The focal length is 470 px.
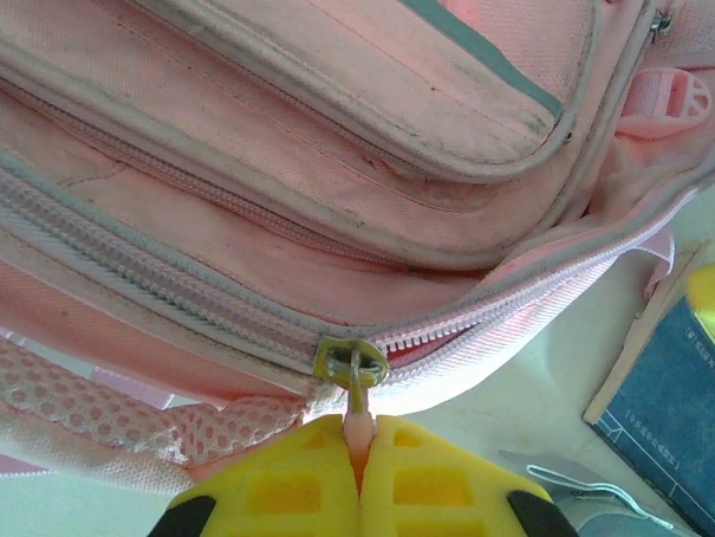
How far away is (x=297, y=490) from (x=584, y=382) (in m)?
0.220

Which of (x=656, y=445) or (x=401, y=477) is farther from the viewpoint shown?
(x=656, y=445)

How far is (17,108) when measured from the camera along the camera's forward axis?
123 millimetres

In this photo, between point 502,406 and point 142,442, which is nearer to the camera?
point 142,442

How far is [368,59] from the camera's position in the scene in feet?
0.488

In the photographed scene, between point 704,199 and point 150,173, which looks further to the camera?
point 704,199

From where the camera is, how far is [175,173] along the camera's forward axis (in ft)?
0.434

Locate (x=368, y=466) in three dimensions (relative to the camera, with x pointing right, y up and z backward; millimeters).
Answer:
(2, -30, -71)

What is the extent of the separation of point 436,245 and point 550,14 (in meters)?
0.111

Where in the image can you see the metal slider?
[351, 361]

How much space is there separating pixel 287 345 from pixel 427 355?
37mm

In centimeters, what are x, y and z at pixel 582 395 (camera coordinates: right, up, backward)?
(11.8, -6.7, -24.4)

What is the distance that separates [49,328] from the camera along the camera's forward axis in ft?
0.359

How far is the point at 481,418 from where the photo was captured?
0.218 m

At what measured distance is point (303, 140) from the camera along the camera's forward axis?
0.146 metres

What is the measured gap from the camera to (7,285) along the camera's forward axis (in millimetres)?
104

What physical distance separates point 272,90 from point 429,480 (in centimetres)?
11.7

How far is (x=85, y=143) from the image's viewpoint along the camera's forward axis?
13.0cm
